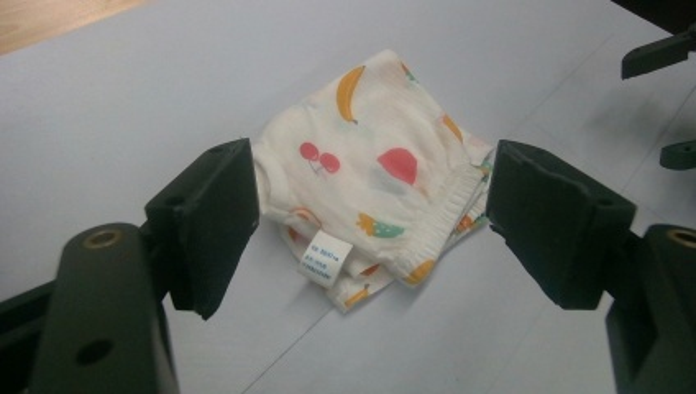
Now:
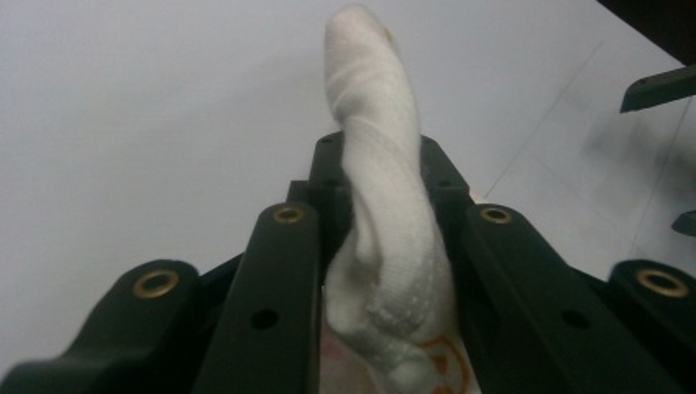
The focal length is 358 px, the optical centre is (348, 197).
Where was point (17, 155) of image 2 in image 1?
[190, 121]
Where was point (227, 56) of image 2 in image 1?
[306, 61]
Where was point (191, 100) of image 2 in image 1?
[284, 89]
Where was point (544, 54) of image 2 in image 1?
[554, 48]
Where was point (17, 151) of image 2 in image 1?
[190, 119]
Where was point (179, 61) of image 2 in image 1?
[276, 65]
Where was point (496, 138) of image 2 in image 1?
[505, 111]
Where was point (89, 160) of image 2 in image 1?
[227, 124]
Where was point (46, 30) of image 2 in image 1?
[200, 51]
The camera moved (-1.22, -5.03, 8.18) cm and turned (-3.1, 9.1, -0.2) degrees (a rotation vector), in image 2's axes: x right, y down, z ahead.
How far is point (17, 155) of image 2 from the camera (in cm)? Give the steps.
Same point in image 1: (190, 121)
Lens distortion: small
Without the rotation = (190, 121) rotated by (3.1, -9.1, 0.2) degrees = (114, 92)
Parallax in x = 114 − 17 = 97 px
Pixels from centre = 114 − 348 = -234 px
Depth = (focal length × move right − pixels from centre × move ahead) ÷ parallax = (358 × (-1.22) − (-234) × 8.18) ÷ 97 = (-436.76 − (-1914.12)) ÷ 97 = 1477.36 ÷ 97 = 15.2 cm
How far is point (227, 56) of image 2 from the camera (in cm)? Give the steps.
Same point in image 1: (306, 61)
Lens distortion: small
Without the rotation = (306, 61) rotated by (3.1, -9.1, 0.2) degrees = (246, 33)
Parallax in y = 33 − 56 = -23 px
Pixels from centre = 33 − 197 = -164 px
Depth = (focal length × move down − pixels from centre × move ahead) ÷ parallax = (358 × (-5.03) − (-164) × 8.18) ÷ (-23) = (-1800.74 − (-1341.52)) ÷ (-23) = -459.22 ÷ (-23) = 20.0 cm
